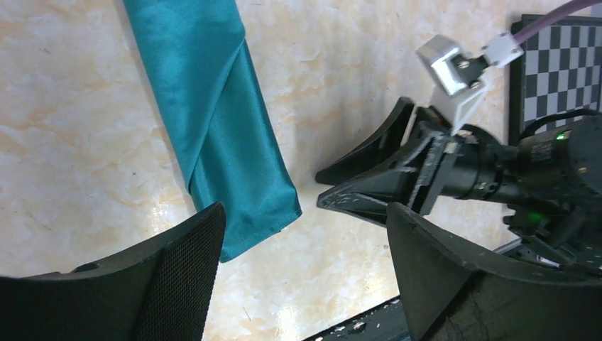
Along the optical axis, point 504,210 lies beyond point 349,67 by 20.0 cm.
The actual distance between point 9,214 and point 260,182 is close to 18.0 cm.
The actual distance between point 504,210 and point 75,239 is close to 60.2 cm.
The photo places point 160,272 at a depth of 8.3 cm.
